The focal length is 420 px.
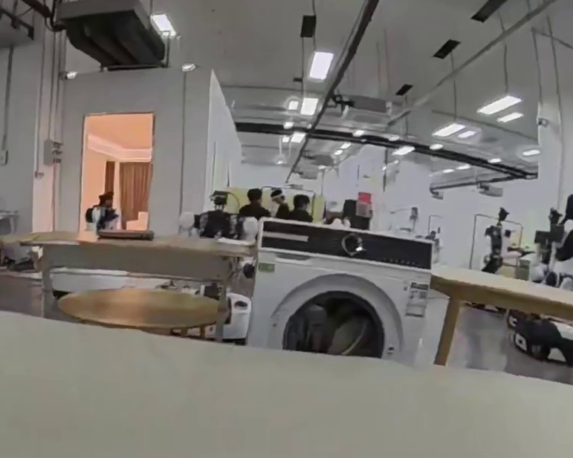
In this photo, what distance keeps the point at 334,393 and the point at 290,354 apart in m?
0.220

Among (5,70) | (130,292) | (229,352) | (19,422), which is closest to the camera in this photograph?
(19,422)

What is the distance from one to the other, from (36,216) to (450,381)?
5.964 m

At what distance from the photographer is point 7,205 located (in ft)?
16.937

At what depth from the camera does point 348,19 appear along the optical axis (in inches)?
324.52

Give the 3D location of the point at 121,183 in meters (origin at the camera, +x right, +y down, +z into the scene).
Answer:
(-2.620, -0.810, 6.570)

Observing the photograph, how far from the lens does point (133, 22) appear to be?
15.693 feet

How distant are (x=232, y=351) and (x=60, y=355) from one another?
0.356m

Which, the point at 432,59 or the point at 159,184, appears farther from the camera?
the point at 432,59

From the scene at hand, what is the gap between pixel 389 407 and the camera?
0.660 m

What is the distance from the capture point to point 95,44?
5004 millimetres

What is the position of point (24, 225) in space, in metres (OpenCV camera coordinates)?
(-3.636, -0.193, 5.191)

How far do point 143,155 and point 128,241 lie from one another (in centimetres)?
555.3

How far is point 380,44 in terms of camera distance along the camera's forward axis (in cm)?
884.2

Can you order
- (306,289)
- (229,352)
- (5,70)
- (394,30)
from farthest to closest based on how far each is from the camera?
(394,30), (5,70), (306,289), (229,352)

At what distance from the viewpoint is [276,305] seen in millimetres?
1351

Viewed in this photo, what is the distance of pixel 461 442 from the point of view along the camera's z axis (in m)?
0.566

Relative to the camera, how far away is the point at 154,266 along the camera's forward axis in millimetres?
1412

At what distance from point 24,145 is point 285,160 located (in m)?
4.901

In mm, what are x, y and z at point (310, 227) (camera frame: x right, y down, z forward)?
(75, -6, 1354)

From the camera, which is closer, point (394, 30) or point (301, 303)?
point (301, 303)

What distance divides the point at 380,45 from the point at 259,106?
302.3cm
